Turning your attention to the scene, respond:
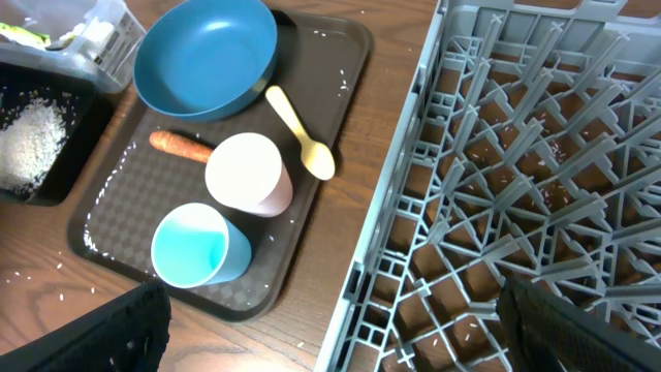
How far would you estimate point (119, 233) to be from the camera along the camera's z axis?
1.376 feet

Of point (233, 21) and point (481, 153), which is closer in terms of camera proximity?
point (481, 153)

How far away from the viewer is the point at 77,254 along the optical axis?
41.2cm

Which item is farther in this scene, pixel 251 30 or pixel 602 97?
pixel 251 30

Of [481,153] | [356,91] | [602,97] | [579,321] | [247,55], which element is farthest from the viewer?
[247,55]

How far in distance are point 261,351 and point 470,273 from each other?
227 mm

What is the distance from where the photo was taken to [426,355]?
1.035 feet

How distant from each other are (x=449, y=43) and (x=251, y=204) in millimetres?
310

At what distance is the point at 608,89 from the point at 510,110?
0.088 m

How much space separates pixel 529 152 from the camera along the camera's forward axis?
0.361 metres

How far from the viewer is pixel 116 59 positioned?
0.473 meters

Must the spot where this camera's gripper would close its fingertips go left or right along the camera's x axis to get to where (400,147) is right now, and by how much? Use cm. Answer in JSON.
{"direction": "right", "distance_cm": 6.3}

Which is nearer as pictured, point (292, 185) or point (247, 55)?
point (292, 185)

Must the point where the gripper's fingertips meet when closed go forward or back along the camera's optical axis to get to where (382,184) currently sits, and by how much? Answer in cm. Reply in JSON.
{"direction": "forward", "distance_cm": 18.4}

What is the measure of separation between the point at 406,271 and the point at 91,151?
1.496 feet

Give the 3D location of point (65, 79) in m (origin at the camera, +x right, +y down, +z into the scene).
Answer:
(-0.388, -0.156, 0.491)

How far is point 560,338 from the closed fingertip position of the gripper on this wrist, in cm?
5.5

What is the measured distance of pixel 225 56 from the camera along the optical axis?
481mm

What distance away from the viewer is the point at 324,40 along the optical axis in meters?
0.466

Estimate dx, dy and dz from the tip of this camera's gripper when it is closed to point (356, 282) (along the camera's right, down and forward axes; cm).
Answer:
(2.5, 4.7, 18.3)

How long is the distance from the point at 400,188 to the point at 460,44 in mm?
206

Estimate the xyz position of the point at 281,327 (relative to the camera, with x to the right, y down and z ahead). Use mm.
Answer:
(-48, 149, 350)

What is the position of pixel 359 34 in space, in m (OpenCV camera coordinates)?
(0.044, -0.203, 0.453)

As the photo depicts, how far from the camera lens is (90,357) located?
68 millimetres

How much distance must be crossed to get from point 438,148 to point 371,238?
6.23 inches

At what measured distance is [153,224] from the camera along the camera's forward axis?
16.33 inches

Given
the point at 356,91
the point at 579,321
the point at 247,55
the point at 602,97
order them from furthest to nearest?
the point at 247,55
the point at 356,91
the point at 602,97
the point at 579,321
